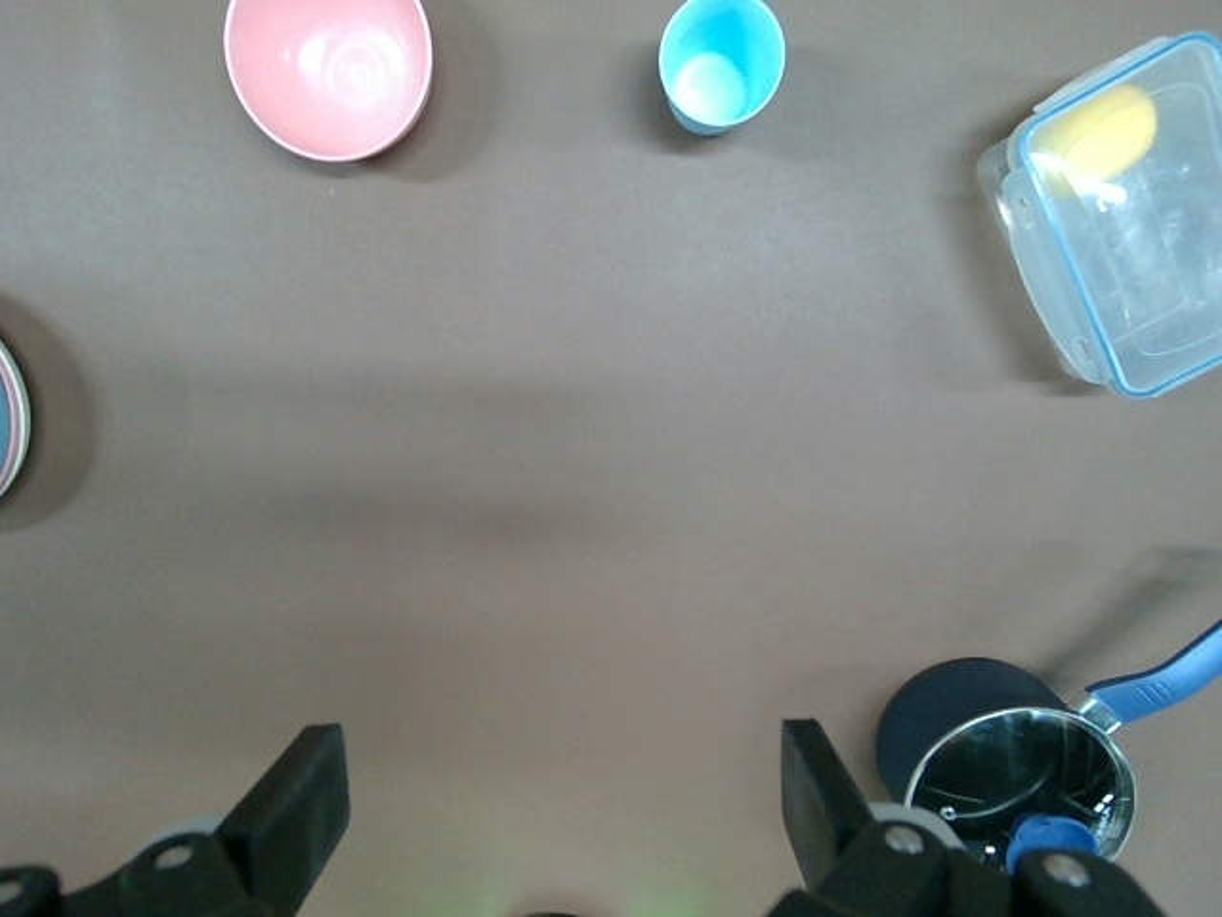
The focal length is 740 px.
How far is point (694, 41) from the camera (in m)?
0.499
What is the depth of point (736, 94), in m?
0.512
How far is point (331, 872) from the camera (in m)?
0.672
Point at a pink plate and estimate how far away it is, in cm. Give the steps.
Location: (333, 75)
Edges: (231, 81), (430, 81)
Apparent size = 430 - 231 = 199 px
True size ≈ 13.6 cm
Depth = focal length · true size / apparent size = 740 · 13.6 / 199 = 50.6 cm
